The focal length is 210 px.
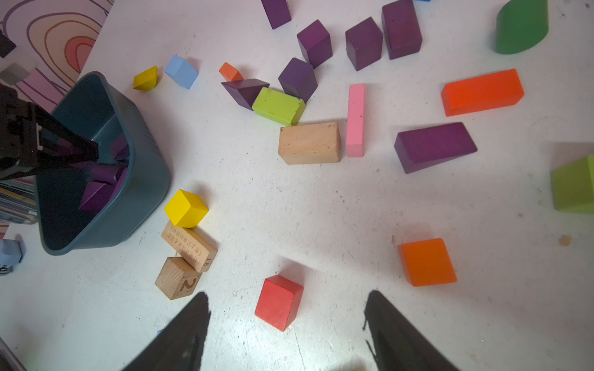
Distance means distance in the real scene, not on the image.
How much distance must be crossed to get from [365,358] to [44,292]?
1.608 feet

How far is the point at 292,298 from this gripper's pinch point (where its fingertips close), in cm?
9.0

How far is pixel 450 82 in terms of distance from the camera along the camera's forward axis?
8.11 inches

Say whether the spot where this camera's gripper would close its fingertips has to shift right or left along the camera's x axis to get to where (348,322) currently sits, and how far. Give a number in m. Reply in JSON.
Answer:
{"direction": "right", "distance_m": 0.054}

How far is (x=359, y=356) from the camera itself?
17.5 centimetres

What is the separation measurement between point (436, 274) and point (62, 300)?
1.623 feet

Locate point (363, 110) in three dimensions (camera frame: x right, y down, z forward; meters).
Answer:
(0.074, -0.067, 0.199)

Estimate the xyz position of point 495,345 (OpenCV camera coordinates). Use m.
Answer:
(0.151, 0.108, 0.150)

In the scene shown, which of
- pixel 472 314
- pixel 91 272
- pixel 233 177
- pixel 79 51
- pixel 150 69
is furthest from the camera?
pixel 79 51

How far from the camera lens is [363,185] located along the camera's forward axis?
0.209 m

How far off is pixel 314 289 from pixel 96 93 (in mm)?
454

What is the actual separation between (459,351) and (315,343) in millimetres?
110

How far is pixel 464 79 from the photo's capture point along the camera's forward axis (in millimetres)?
202

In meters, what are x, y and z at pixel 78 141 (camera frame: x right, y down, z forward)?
(-0.267, -0.052, 0.266)

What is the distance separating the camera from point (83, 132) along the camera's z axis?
1.206ft

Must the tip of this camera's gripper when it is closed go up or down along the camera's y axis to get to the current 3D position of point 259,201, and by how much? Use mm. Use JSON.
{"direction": "up", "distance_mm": 33}

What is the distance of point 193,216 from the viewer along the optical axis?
9.89 inches

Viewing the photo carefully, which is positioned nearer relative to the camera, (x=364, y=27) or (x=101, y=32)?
(x=364, y=27)

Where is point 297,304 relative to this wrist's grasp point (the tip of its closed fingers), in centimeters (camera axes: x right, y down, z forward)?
(0.9, 5.4, 10.0)

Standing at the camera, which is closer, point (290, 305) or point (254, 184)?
point (290, 305)

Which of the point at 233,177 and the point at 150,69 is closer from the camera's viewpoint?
the point at 233,177

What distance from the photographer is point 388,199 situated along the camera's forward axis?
0.198m

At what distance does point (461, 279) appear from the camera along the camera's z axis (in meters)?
0.165

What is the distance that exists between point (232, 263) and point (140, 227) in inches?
6.44

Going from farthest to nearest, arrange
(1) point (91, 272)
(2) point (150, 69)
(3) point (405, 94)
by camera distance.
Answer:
(2) point (150, 69)
(1) point (91, 272)
(3) point (405, 94)

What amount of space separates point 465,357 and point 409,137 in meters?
0.163

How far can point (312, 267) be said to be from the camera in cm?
20.6
